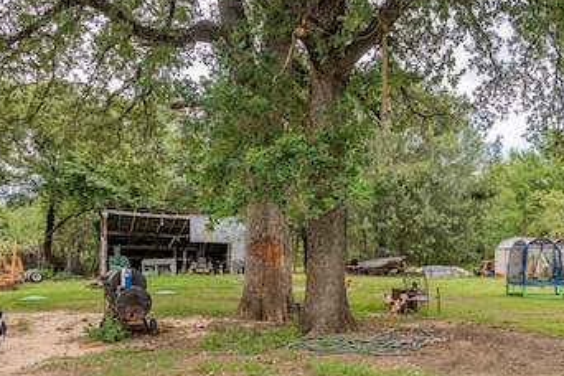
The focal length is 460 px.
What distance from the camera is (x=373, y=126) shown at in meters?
7.00

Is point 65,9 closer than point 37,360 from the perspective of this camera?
No

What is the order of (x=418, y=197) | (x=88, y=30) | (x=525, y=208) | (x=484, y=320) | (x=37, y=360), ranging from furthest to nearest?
(x=525, y=208) → (x=418, y=197) → (x=88, y=30) → (x=484, y=320) → (x=37, y=360)

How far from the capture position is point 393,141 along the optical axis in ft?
83.4

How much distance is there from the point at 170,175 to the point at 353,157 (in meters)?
18.9

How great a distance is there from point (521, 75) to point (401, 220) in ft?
55.7

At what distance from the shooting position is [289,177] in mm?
5940

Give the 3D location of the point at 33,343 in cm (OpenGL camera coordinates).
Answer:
(-353, -234, -725)

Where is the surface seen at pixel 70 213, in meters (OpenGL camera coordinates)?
(-10.10, -1.51, -25.14)

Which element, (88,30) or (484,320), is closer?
(484,320)

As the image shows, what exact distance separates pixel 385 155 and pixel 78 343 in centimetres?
2050

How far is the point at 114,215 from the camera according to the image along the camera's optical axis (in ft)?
73.2

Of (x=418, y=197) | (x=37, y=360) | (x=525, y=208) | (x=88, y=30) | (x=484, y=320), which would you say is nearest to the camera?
(x=37, y=360)

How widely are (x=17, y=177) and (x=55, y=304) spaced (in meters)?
12.6

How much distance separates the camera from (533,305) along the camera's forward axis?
1112 cm

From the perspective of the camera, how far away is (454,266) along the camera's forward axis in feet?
89.4

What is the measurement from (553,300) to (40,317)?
1326 centimetres

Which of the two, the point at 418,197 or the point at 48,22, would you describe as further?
the point at 418,197

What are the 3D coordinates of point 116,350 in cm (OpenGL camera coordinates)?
(-218, -224, -650)

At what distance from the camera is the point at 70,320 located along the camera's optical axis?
9.38 metres

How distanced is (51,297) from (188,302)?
4.03 m

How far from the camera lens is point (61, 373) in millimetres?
5427

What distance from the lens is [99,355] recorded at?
20.6 feet
